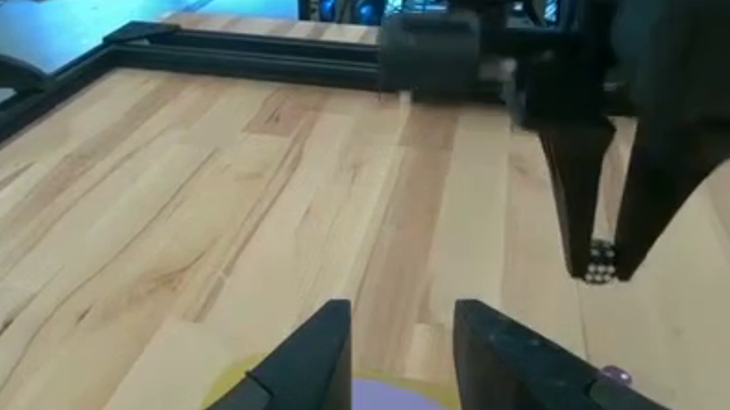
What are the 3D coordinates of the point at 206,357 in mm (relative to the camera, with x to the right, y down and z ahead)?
(-80, 77, 299)

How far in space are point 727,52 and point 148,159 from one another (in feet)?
1.343

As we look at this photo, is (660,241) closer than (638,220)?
No

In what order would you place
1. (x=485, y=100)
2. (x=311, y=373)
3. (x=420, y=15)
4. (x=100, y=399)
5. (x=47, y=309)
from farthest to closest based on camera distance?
(x=485, y=100)
(x=47, y=309)
(x=100, y=399)
(x=420, y=15)
(x=311, y=373)

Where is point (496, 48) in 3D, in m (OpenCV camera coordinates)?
(0.044, -0.052, 0.201)

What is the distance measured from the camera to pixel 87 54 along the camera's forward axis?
0.590 metres

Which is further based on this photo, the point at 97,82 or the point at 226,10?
the point at 226,10

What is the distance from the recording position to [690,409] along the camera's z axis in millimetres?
277

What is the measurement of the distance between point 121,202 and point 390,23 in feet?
0.949

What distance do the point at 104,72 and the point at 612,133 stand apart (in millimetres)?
540

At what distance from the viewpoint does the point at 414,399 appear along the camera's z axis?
7.11 inches

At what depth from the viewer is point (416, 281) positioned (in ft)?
1.145

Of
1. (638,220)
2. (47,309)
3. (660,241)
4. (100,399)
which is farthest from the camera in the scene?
(660,241)

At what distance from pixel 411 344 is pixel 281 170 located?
191mm

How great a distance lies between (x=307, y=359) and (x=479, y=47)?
13.5cm

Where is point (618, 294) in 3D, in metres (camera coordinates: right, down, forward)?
(0.145, 0.051, 0.342)

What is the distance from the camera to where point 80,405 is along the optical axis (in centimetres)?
27.3

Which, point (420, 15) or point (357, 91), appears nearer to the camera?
point (420, 15)

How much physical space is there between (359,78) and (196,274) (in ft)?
0.954

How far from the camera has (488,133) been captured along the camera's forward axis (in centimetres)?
50.5

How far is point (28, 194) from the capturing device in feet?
1.365

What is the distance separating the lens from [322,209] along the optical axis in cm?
40.7

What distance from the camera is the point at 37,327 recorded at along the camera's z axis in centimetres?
31.2
